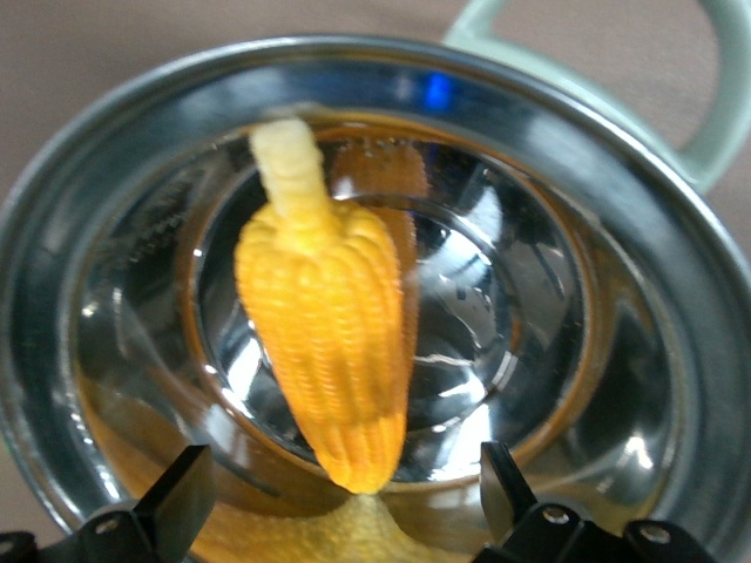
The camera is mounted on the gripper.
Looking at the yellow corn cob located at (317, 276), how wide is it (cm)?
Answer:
5.8 centimetres
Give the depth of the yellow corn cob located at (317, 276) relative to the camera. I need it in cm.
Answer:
15.5 centimetres
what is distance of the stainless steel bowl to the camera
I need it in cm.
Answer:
23.7 centimetres
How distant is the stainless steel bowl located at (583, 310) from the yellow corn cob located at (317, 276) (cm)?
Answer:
15.3 centimetres
